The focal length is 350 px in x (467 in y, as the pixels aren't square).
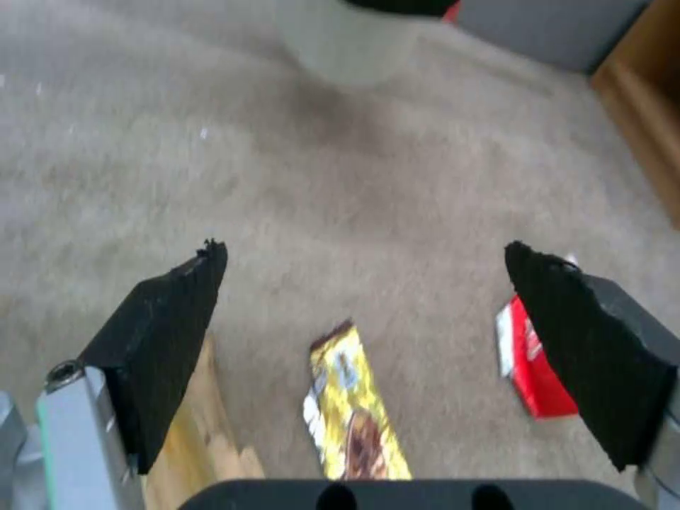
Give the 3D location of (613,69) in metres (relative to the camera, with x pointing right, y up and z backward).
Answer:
(0.727, 0.373, -0.912)

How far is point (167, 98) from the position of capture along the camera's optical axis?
1.456 feet

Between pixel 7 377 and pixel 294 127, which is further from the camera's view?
pixel 294 127

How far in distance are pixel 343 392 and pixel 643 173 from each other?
0.884 m

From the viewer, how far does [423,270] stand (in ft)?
1.509

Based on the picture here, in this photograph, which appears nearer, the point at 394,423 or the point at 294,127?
the point at 394,423

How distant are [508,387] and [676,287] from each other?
48.1 centimetres

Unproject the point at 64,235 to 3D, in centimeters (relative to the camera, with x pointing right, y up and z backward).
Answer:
(-26.7, 1.4, -33.1)

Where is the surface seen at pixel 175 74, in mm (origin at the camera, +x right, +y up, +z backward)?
(-225, 185, -466)

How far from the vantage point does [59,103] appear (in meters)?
0.390

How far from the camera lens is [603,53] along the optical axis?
3.044 ft

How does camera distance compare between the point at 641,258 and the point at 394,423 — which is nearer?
the point at 394,423

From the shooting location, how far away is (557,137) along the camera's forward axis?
746mm

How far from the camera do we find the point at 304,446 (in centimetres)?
32.0

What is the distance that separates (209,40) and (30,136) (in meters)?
0.252

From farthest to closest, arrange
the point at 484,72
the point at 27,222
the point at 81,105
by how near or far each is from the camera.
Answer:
the point at 484,72, the point at 81,105, the point at 27,222

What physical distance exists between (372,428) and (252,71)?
1.360 ft

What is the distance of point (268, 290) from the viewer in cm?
37.6

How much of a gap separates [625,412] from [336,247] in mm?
361

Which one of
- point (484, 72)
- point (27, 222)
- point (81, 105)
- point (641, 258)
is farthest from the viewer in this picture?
point (484, 72)

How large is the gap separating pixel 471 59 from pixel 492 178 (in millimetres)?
284

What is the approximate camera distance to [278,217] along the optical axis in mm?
421

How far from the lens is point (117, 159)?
0.384 metres
